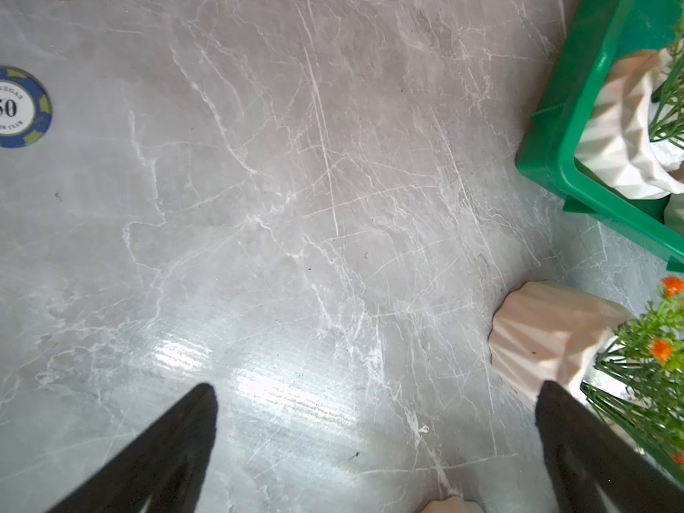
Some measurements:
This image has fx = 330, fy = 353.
What move in the plane perpendicular to the gripper's axis makes the tool tip face the blue poker chip at column 5, row 108 head-on in cm? Round it. Digits only. Positive means right and down.
[-20, -6]
What is the remaining forward travel for the fingers to reach the blue poker chip at column 5, row 108 in cm? Round it. Digits only.
12
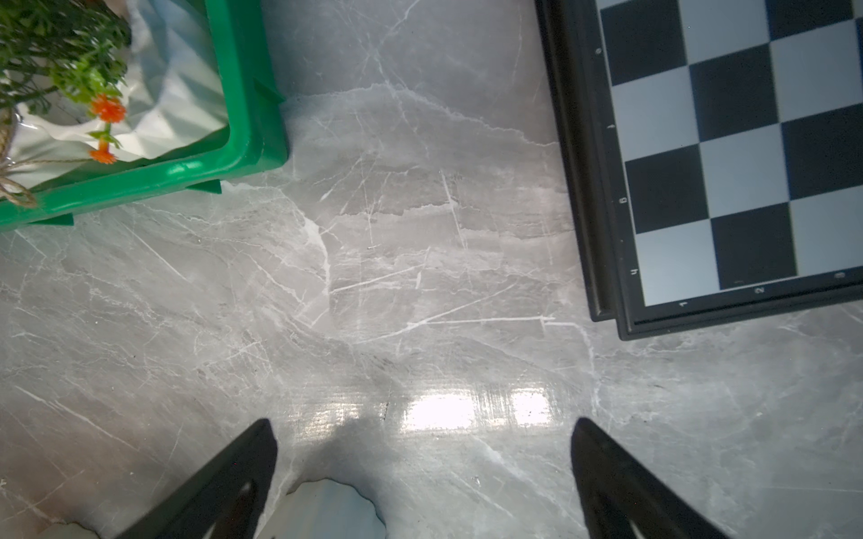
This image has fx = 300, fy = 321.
What move in the plane perpendicular to the gripper's axis makes the tool tip face the chequered board at column 728, row 154 head-on in cm? Round it. Digits only. Count right and down as positive.
[15, -7]
What is the remaining forward travel for the fingers to reach the chequered board at column 728, row 154 in cm? Round it. Digits only.
10
